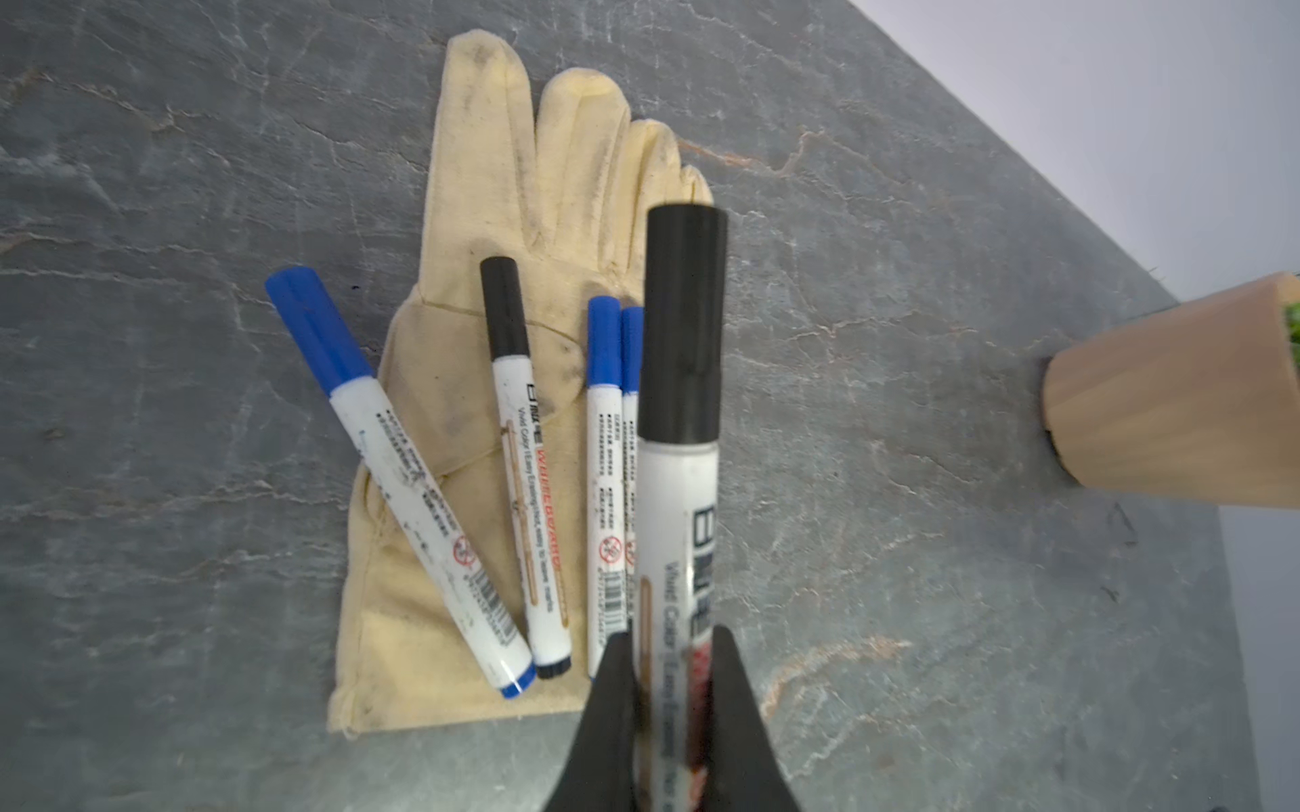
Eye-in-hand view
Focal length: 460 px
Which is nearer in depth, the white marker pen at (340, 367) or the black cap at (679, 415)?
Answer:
the black cap
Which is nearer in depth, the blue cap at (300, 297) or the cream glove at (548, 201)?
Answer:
the blue cap
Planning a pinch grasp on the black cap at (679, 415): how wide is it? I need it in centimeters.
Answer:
1 cm
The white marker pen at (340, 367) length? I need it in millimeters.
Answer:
137 mm
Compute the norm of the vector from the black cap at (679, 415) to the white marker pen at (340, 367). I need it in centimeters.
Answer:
12 cm
